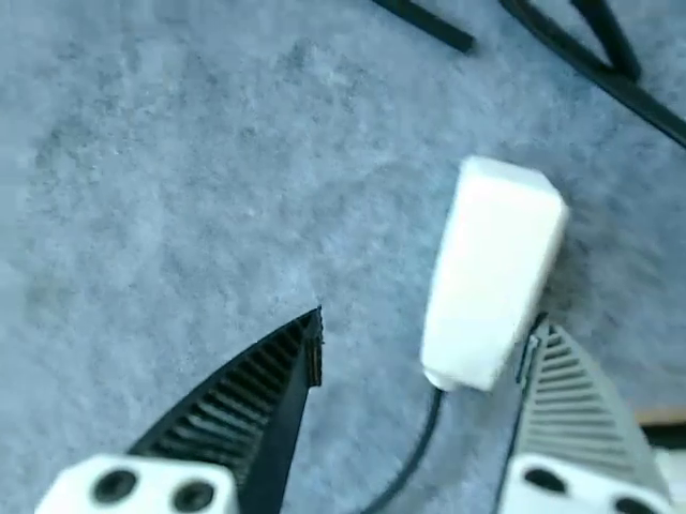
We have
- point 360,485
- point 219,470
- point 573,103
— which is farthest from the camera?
point 360,485

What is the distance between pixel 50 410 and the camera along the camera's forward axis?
18.6 centimetres

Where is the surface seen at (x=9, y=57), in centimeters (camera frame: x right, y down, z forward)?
(-10.5, -6.2, 15.1)

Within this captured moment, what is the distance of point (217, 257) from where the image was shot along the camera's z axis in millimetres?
154

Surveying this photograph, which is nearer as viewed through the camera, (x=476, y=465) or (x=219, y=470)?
(x=219, y=470)

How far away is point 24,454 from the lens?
0.644 feet

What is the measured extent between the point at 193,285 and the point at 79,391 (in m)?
0.067

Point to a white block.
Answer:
(493, 269)

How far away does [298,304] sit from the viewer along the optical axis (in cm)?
15.2

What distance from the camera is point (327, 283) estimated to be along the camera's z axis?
14.8 centimetres

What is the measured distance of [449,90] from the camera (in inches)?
4.95

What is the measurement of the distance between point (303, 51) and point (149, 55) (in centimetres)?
4.7

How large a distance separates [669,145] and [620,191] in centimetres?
1.5

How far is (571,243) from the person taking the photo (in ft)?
0.422

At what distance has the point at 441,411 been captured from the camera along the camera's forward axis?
0.150 m

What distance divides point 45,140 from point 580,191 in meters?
0.161

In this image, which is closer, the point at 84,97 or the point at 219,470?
the point at 219,470

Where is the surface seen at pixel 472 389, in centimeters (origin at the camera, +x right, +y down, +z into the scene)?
(3.8, 4.0, 14.5)
